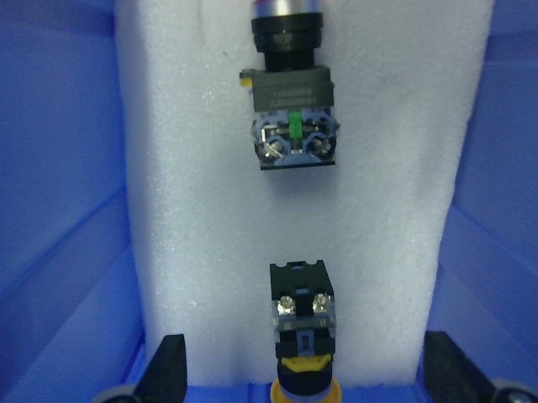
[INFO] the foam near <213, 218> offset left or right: 4.2 centimetres to the left.
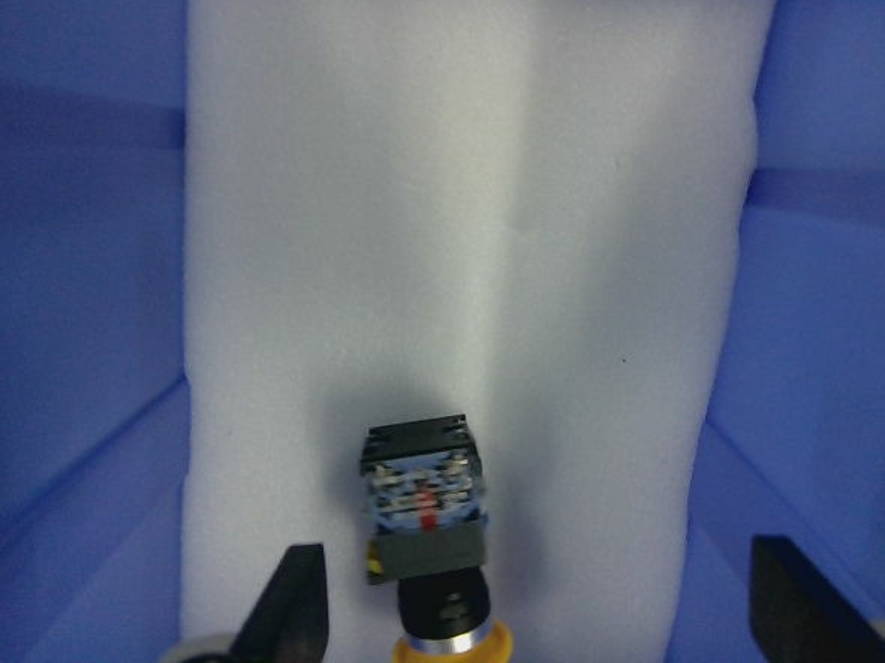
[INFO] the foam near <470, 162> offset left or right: 1.6 centimetres to the left.
